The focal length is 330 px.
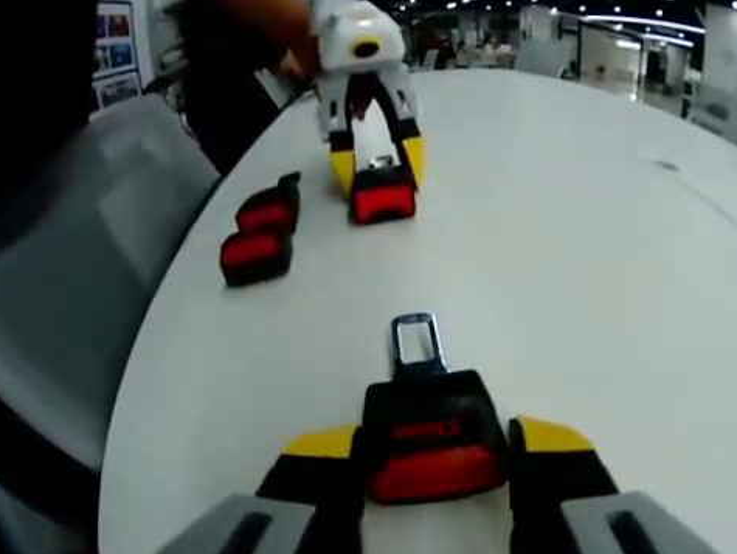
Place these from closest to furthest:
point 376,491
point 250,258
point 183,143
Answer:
point 376,491 → point 250,258 → point 183,143

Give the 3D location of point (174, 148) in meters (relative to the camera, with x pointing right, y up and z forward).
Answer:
(-0.282, 0.177, 0.378)

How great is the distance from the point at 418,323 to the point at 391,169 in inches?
6.18

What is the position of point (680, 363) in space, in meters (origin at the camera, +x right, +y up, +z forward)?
(0.158, -0.046, 0.106)

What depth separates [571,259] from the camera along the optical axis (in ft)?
0.61

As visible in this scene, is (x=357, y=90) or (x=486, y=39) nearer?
(x=357, y=90)

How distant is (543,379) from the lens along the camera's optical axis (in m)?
0.13

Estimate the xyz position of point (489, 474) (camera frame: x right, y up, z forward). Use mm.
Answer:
(36, -63, 85)

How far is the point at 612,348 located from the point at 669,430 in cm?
5.5

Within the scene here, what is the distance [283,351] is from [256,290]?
0.209 ft

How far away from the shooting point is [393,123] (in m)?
0.29

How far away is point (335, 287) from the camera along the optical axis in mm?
206

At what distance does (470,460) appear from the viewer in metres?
0.09

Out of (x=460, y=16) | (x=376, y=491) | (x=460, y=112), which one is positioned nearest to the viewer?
(x=376, y=491)

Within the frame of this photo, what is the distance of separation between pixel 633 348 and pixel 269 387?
0.19 m

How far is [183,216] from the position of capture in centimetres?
36.2

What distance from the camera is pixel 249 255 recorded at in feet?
0.71

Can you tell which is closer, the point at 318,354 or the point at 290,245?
the point at 318,354

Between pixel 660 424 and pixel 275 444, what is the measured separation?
17.4cm

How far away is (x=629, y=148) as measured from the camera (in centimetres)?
34.9

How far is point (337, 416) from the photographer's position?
0.14 m

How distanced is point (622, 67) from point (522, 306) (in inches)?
259.31

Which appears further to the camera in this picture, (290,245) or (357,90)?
(357,90)
